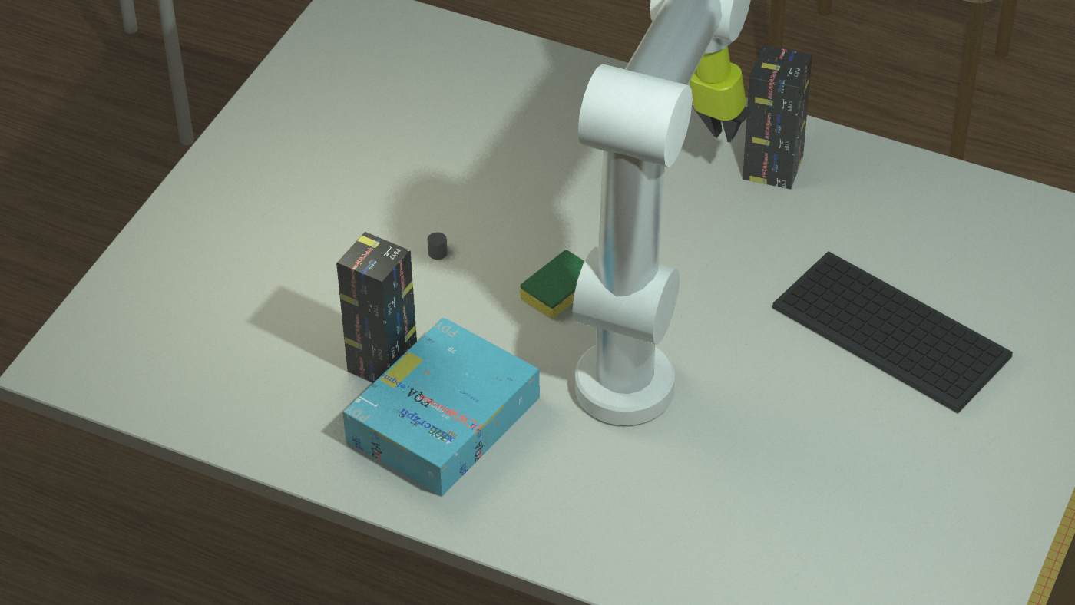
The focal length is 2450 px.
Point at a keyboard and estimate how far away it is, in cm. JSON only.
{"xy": [893, 331], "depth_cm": 328.9}
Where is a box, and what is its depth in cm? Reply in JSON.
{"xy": [376, 305], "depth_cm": 313.7}
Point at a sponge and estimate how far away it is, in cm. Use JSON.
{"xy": [553, 285], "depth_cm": 334.2}
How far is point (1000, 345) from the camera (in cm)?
327.1
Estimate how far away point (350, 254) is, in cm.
313.3
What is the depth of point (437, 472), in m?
3.09
